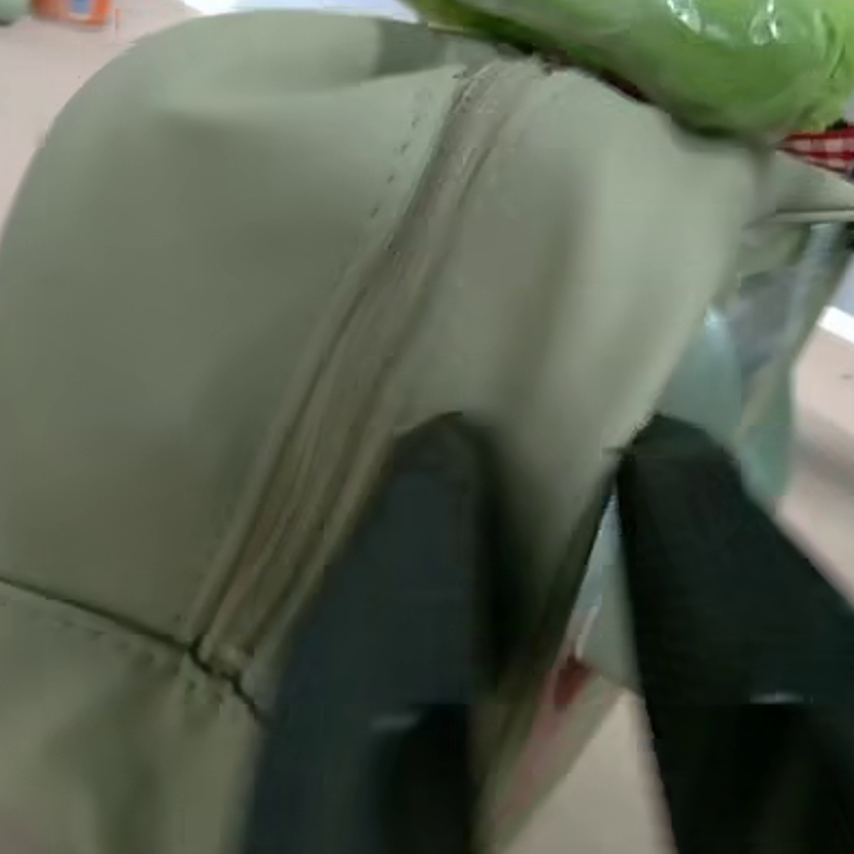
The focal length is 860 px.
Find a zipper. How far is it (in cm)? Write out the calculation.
Location: (329, 455)
Opposite edges: (233, 669), (499, 62)
Size in the image = sqrt((499 - 233)^2 + (669 - 62)^2) = 663 px
Physical size ≈ 8.4 cm
Depth = focal length * physical size / size in the image = 860 * 8.4 / 663 = 10.9 cm
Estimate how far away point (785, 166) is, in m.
0.121
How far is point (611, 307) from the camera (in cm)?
9.4
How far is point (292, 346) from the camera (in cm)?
10.4
